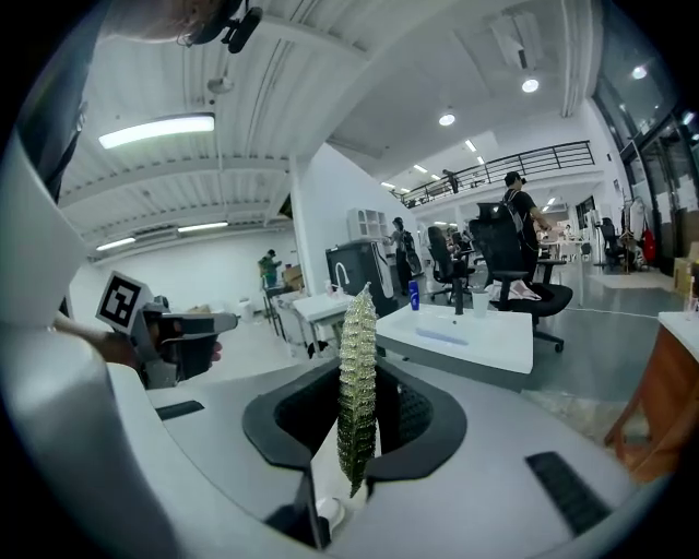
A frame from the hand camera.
The segment joining the surface at column 253, row 198 and the plate near column 443, row 336 has a length of 4.20 meters.
In this image, the depth of the plate near column 443, row 336 is roughly 0.63 meters.
Of the pair the surface at column 291, row 139 and the surface at column 253, row 198, the one farther out is the surface at column 253, row 198.
From the viewpoint of this photo, the surface at column 490, row 164 is 3.95 meters away.
